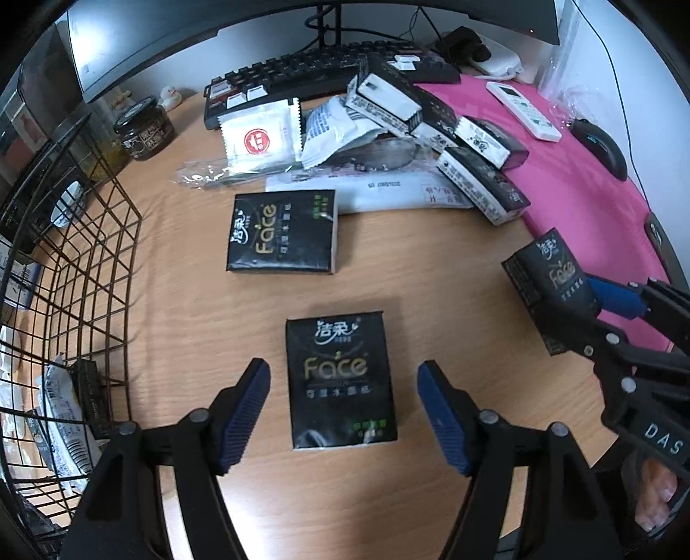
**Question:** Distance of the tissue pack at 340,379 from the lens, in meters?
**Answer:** Somewhere near 0.117 meters.

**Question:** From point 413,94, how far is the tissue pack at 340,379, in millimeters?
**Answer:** The distance is about 185 millimeters.

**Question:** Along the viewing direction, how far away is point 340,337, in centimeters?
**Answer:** It's 12.5 centimeters away.

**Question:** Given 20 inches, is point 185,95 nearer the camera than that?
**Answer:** yes

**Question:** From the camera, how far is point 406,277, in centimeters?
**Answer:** Estimated at 16.0 centimeters.

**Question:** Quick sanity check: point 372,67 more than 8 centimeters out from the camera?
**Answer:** yes

